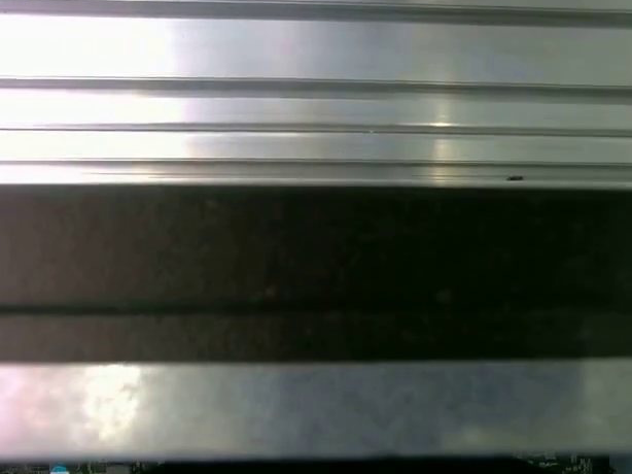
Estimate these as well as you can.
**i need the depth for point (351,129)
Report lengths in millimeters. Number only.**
208

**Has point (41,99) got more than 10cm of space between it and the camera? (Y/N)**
Y.

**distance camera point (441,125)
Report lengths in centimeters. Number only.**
21

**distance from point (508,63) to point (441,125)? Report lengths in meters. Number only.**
0.05

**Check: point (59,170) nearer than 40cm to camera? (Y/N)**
Y.

